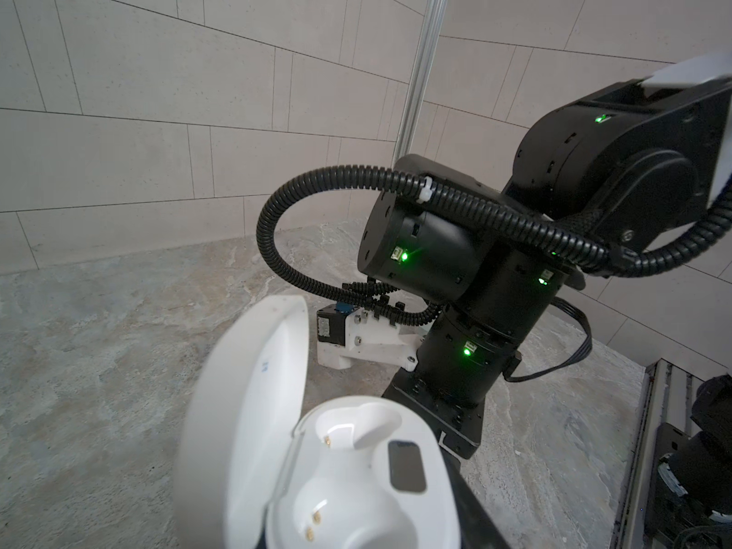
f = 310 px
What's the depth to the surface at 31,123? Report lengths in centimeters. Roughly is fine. The camera is 41 centimeters from the surface at 31,123.
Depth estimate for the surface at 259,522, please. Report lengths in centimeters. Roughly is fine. Maybe 6 centimeters.
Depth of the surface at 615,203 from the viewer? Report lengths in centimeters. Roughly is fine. Maybe 15 centimeters.
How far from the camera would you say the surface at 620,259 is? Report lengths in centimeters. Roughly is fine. About 15 centimeters from the camera.
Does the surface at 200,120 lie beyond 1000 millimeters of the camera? no
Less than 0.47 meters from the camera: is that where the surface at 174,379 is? yes
